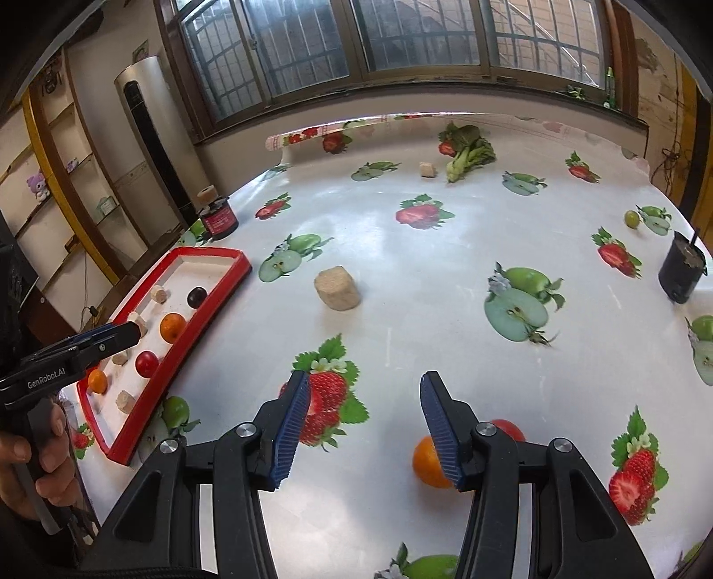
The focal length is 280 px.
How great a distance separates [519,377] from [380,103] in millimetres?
1352

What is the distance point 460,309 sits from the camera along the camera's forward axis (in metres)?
0.228

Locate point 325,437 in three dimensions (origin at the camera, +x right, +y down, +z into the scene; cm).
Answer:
(-2.7, 9.3, 17.9)

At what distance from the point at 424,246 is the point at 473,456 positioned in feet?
0.821

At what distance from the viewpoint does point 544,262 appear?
0.240 metres

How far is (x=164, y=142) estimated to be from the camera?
122.5 cm

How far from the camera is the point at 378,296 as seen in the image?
257mm

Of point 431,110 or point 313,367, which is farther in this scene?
point 431,110

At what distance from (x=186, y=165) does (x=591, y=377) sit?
2223mm

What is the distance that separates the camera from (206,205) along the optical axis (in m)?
0.413

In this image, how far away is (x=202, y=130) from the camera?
4.902 feet

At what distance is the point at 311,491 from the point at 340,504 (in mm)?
22

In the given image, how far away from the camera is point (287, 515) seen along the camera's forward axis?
0.469 feet

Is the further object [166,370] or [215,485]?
[166,370]

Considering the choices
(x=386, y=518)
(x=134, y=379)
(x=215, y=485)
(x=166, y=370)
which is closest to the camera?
(x=215, y=485)

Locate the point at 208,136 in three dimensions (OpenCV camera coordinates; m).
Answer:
(-1.195, -1.317, 1.560)

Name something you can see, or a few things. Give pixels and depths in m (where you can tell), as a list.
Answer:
- red fruit (146, 363): 0.232 m
- leafy green vegetable (468, 153): 0.396 m
- worktop (401, 276): 0.268 m
- small green fruit (631, 218)

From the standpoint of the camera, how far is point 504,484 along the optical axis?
0.053m
